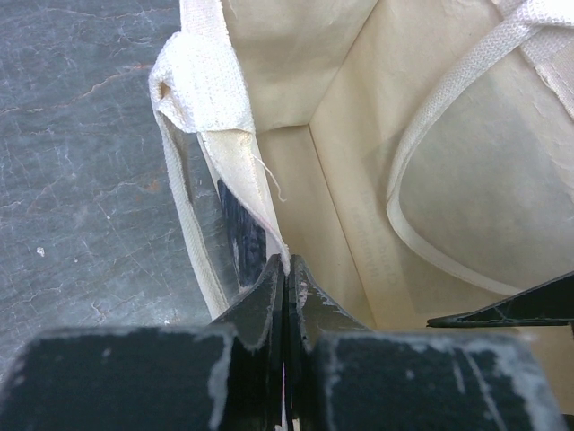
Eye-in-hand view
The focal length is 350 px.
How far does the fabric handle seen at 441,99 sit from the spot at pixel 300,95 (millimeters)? Around 155 millimeters
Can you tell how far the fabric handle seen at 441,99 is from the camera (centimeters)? Around 23.4 centimeters
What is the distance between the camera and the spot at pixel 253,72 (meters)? Around 0.295 meters
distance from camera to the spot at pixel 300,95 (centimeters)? Around 35.2 centimeters
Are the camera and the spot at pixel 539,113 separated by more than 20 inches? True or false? False
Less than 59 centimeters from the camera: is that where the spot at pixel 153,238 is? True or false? True
